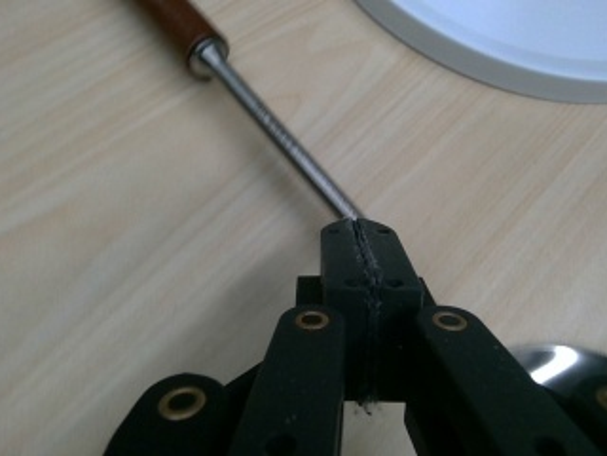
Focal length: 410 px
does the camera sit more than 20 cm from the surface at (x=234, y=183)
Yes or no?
no

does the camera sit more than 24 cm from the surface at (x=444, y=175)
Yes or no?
no

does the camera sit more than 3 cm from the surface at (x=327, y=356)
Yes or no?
yes

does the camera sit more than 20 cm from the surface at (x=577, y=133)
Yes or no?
no

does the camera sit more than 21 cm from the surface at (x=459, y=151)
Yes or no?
no

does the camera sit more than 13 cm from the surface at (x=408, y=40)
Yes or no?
yes

